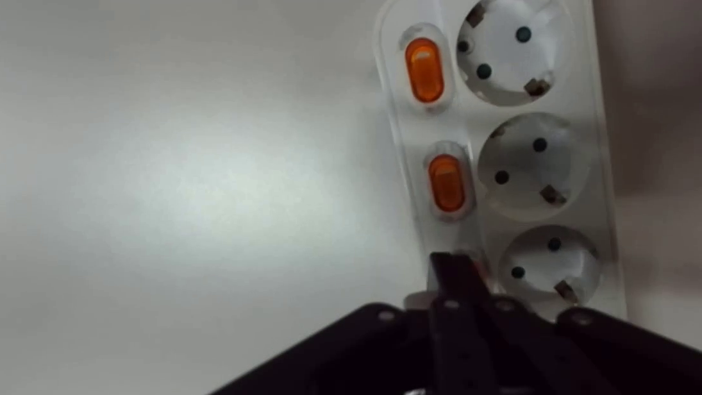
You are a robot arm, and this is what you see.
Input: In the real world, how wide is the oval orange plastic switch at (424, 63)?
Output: I'd put it at 12 mm.
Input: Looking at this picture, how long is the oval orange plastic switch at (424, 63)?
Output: Estimated 22 mm.
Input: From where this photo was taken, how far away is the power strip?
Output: Close to 180 mm.
